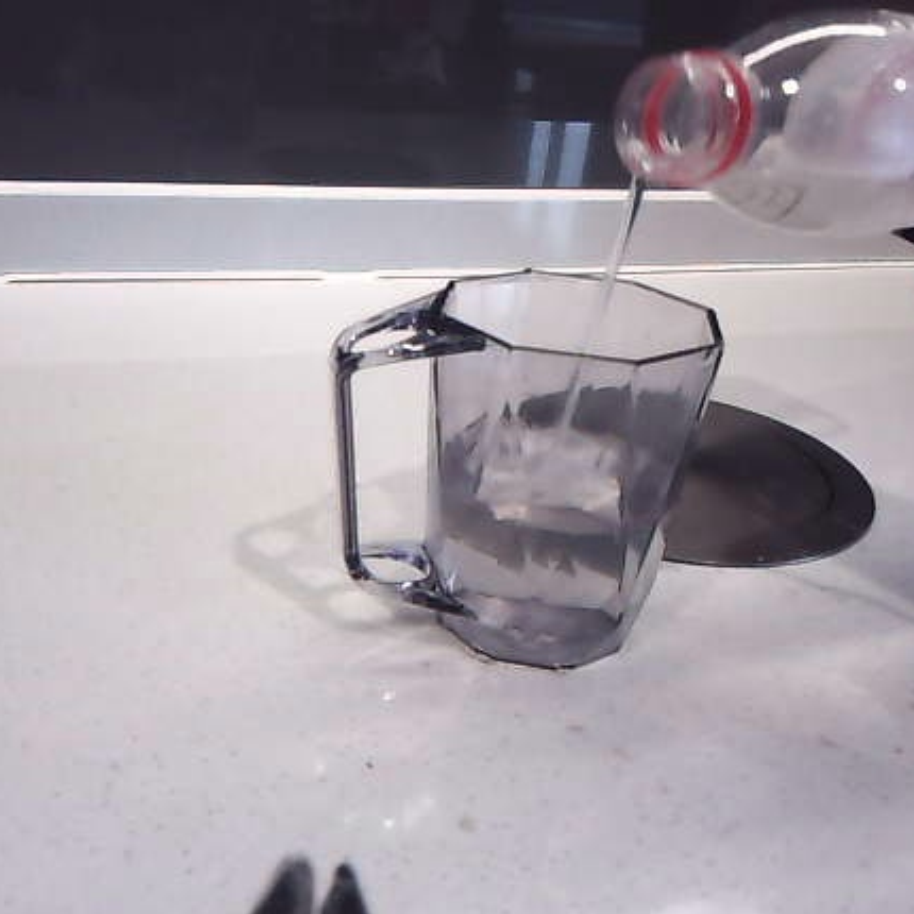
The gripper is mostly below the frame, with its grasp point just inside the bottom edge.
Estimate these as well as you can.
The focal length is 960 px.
Question: Does the bottle @ (808, 126) appear on the right-hand side relative to the gripper?
(1) Yes
(2) No
Answer: (1)

Question: To aim the TCP right at the bottle @ (808, 126), is that up or down in the image?
(1) up
(2) down
Answer: (1)

Question: How deep is the bottle @ (808, 126) relative to the fingertips, in the gripper's pointing direction?
(1) 87 centimetres
(2) 10 centimetres
(3) 42 centimetres
(4) 21 centimetres
Answer: (4)

